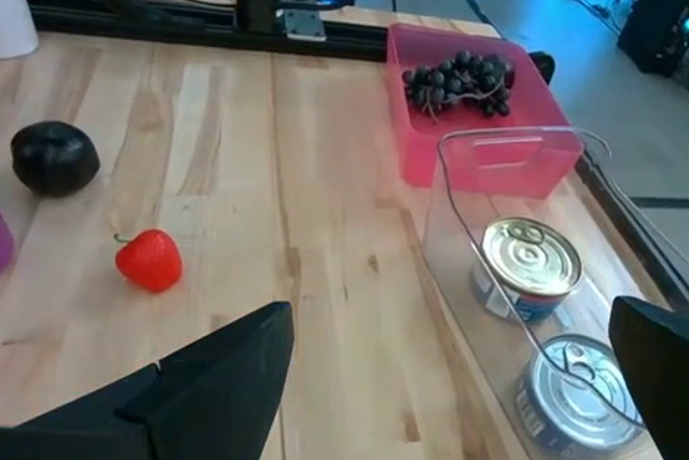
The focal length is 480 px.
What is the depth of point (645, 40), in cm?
328.4
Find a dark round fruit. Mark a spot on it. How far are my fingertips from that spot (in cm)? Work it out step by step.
Where the fingertips would meet: at (463, 325), depth ≈ 10.9 cm
Dark round fruit: at (56, 157), depth ≈ 36.3 cm
Ahead = object depth - fingertip depth = 36.3 - 10.9 = 25.4 cm
Right of the fingertips ≈ -28.6 cm
Down from the fingertips ≈ -8.4 cm
Distance = sqrt(ahead^2 + right^2 + down^2) = sqrt(25.4^2 + (-28.6)^2 + (-8.4)^2) = 39.2 cm
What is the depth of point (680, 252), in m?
1.88
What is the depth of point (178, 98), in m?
0.51
